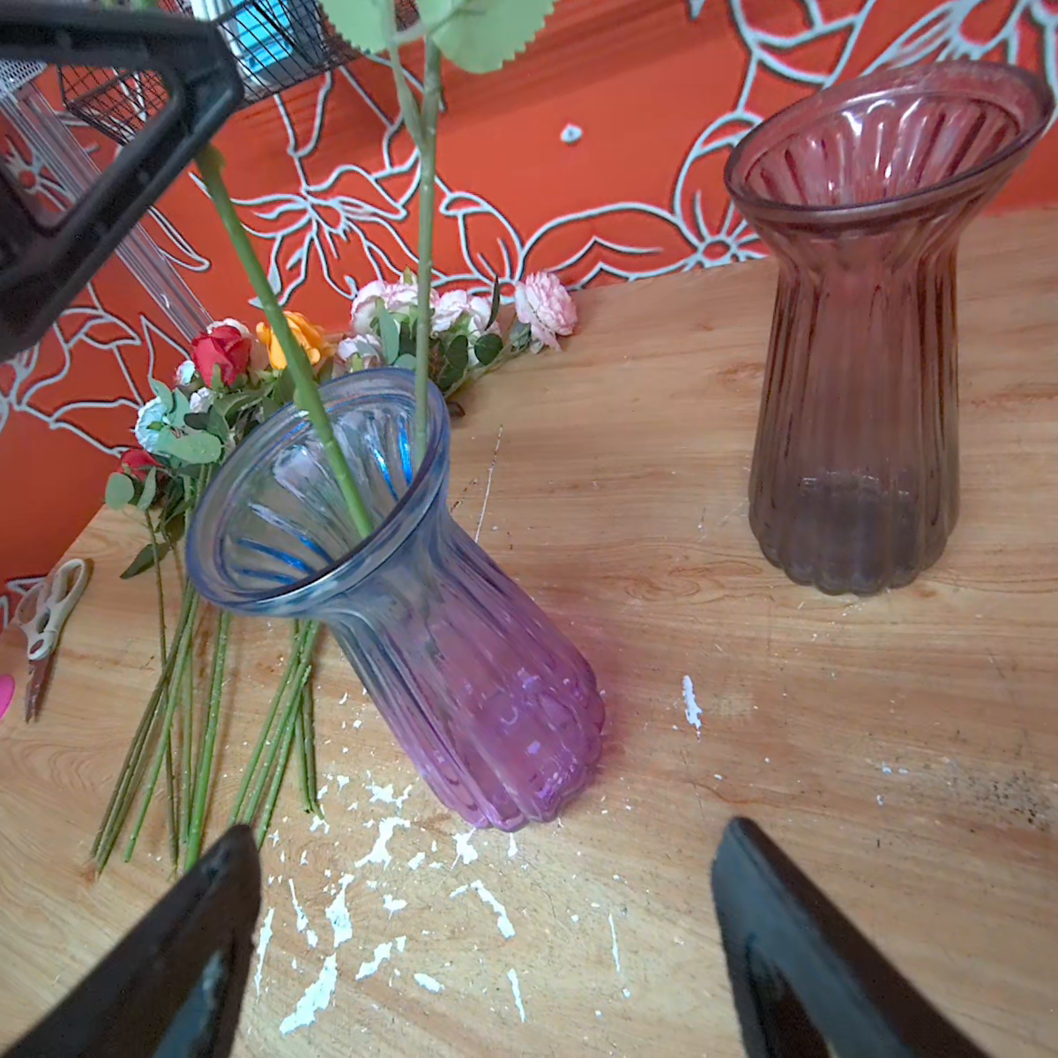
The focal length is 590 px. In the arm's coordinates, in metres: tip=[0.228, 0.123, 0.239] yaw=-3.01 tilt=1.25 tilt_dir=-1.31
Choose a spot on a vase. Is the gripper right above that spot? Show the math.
Vase: pixel (860, 182)
Going straight down, the gripper lands at: (705, 1022)
Error right in the image: about 0.148 m
Error up in the image: about 0.240 m
Image right, in the arm's axes = (cos(yaw), sin(yaw)) = (cos(-3.01), sin(-3.01)) = (-0.991, -0.131)
Image up, in the arm's axes = (-sin(yaw), cos(yaw)) = (0.131, -0.991)
Move = error right * image right + error up * image up = 0.148 * (-0.991, -0.131) + 0.240 * (0.131, -0.991) = (-0.115, -0.257) m
Goal = tip + move = (0.228, 0.123) + (-0.115, -0.257) = (0.113, -0.134) m
Distance to move = sqrt((-0.115)^2 + (-0.257)^2) = 0.282 m
Lined up (within 0.02 m)? 0.282 >= 0.02, so no
